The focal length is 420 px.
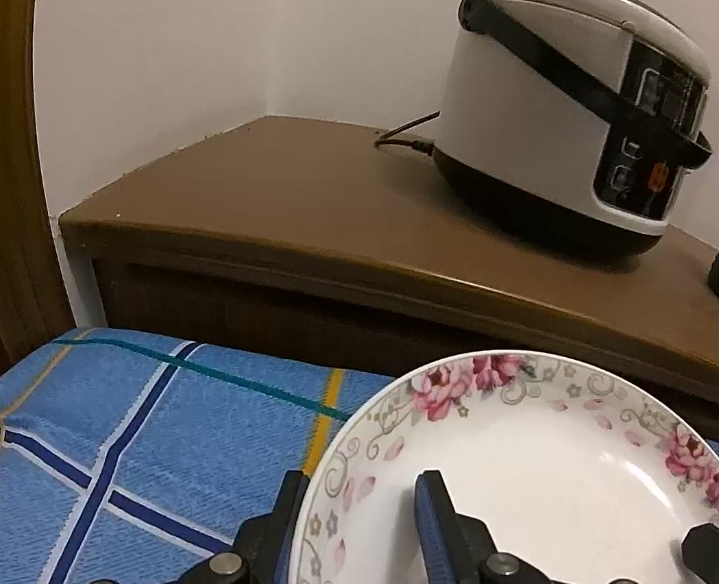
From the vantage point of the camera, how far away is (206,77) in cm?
37.6

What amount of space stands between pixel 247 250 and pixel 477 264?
0.129 m

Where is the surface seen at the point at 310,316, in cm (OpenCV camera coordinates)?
(-2.8, 1.4, 24.2)

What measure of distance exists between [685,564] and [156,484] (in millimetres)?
208

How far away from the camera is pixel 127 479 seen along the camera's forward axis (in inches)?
5.31

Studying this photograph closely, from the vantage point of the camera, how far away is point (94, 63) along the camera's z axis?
0.715 ft

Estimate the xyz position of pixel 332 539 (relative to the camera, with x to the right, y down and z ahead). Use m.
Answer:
(-0.007, 0.064, 0.097)

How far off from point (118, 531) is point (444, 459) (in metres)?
0.123

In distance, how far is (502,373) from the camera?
0.152 m

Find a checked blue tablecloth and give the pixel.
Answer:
(94, 465)

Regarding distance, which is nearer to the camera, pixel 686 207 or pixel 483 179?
pixel 483 179

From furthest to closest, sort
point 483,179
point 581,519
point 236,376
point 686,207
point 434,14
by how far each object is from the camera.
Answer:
point 686,207 > point 434,14 > point 483,179 > point 236,376 > point 581,519

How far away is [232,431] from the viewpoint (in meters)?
0.166

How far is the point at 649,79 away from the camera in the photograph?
19.5cm

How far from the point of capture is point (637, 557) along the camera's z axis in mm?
109

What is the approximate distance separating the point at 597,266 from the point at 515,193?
0.086 m

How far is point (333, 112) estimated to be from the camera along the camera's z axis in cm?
56.2

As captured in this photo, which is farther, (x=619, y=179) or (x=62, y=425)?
(x=619, y=179)
